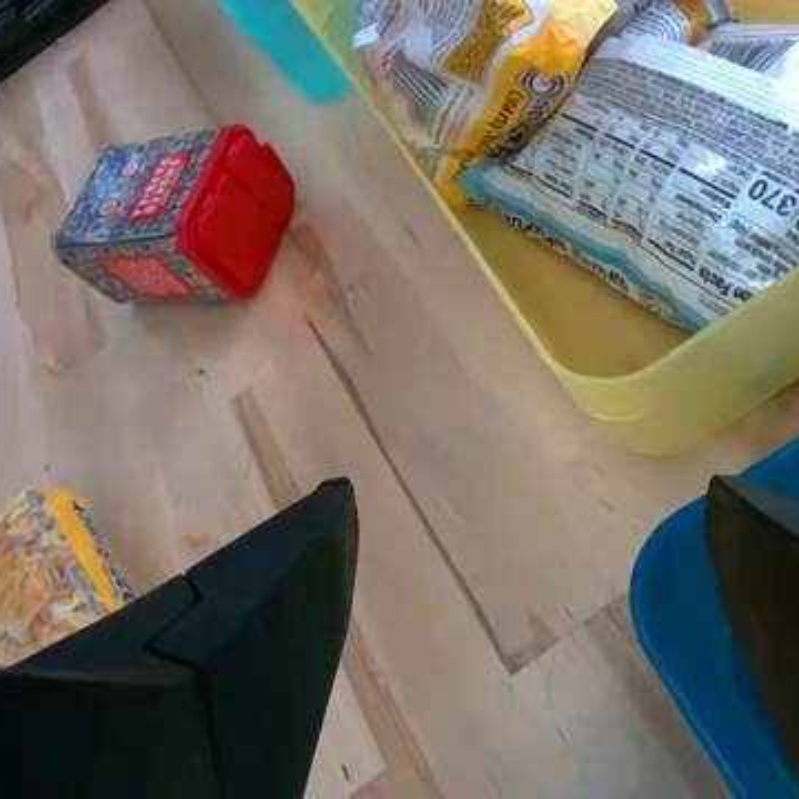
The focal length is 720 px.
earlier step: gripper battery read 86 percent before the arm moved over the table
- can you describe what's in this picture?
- a black gripper is over a wooden surface with a couple of small patterned containers, a yellow bin holding snack-style packets, and part of a blue container.
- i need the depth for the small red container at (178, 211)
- 28.6cm
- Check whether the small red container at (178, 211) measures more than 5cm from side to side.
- yes
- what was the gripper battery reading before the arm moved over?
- 86 percent
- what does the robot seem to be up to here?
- probably sorting or picking up packaged food items
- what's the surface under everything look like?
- it has a pale wood grain with darker streaks and plank seams.
